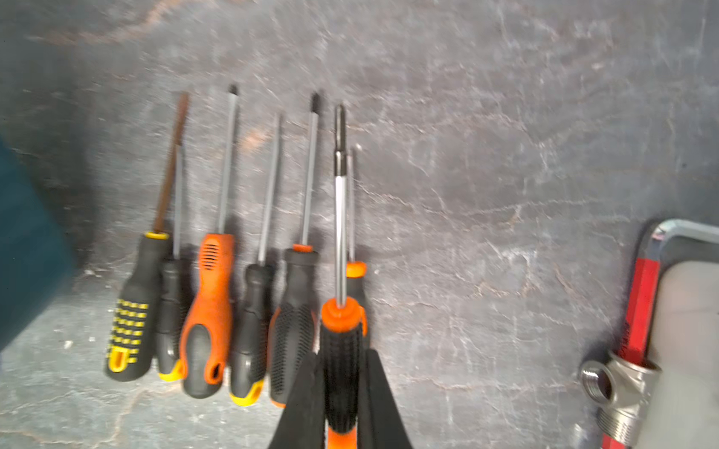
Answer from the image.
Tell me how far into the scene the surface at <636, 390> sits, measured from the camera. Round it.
20 cm
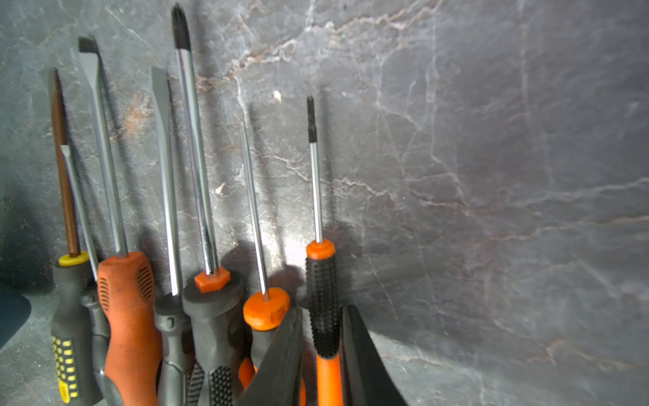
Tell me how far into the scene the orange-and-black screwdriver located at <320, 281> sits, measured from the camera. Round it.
9 cm
